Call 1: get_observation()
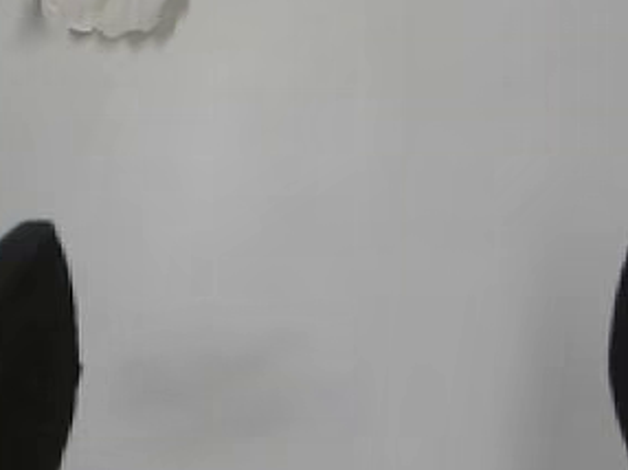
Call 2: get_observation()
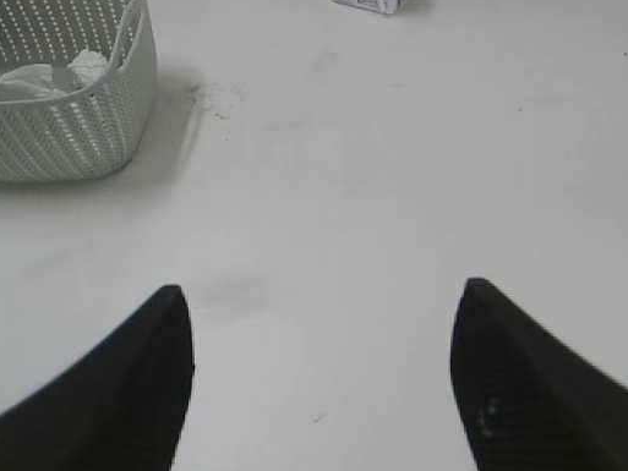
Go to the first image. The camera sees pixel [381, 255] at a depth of 33.5 cm.
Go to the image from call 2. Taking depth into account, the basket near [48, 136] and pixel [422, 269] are 25.7 cm apart.
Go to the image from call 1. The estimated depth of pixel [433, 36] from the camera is 33.3 cm.
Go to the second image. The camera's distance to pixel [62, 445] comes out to 7.0 cm.
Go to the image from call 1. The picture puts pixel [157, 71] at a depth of 34.9 cm.
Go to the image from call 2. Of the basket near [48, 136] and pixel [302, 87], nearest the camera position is the basket near [48, 136].
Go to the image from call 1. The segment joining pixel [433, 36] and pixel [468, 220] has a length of 5.9 cm.
